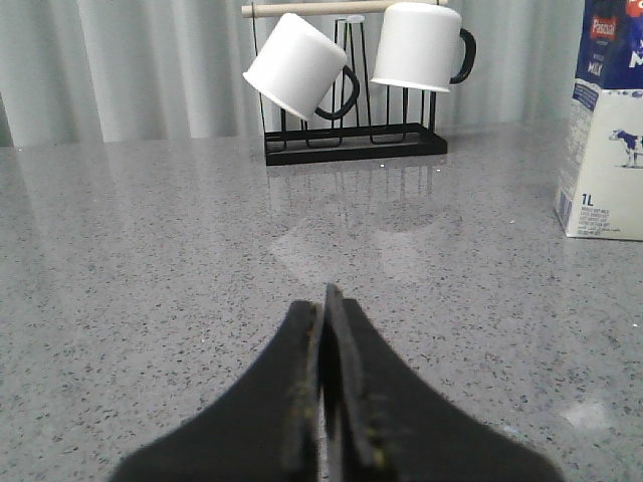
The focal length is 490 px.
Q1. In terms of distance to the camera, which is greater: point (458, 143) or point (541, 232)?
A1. point (458, 143)

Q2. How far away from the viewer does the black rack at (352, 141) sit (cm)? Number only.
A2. 69.9

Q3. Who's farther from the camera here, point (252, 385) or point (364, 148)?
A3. point (364, 148)

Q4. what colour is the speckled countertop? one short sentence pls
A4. The countertop is speckled grey.

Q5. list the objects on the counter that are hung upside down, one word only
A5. Mugs

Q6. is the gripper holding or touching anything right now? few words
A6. Nothing visible in its grip

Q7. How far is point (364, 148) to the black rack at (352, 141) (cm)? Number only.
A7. 4.6

